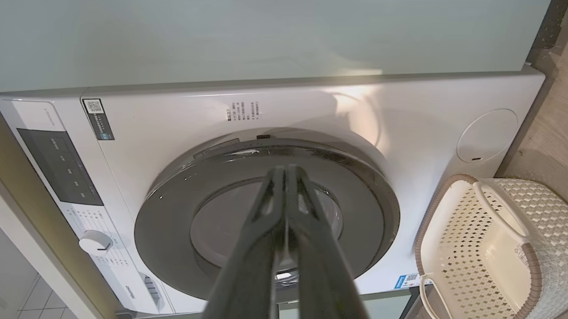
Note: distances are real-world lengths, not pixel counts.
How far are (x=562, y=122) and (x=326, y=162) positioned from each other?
382 millimetres

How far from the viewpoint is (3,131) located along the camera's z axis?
1.421 feet

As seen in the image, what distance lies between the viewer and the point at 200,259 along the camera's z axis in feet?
2.08

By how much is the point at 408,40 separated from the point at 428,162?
9.12 inches

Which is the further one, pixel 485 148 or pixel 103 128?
pixel 485 148

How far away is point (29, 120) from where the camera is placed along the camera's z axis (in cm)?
40.3

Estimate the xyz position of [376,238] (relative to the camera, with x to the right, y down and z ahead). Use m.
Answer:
(0.176, 0.150, 0.585)

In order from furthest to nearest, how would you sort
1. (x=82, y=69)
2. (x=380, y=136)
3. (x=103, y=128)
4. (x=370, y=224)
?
(x=370, y=224) → (x=380, y=136) → (x=103, y=128) → (x=82, y=69)

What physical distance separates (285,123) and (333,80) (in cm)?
9.3

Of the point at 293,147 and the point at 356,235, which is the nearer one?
the point at 293,147

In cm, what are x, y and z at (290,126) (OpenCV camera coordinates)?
(1.0, -4.9, 44.3)

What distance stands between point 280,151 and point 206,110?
0.383 feet

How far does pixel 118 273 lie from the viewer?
640 millimetres

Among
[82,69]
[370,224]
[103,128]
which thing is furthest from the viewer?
[370,224]

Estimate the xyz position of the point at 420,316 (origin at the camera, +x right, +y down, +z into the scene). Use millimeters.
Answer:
(443, 510, 999)

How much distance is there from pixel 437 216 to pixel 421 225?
0.149 ft

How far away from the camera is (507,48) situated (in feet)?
1.33

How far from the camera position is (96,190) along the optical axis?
488mm

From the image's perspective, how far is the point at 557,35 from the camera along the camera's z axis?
420mm

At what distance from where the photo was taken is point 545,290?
0.37 m

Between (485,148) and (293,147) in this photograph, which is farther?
(485,148)

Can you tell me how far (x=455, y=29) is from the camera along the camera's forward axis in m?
0.38

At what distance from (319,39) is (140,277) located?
0.60 m
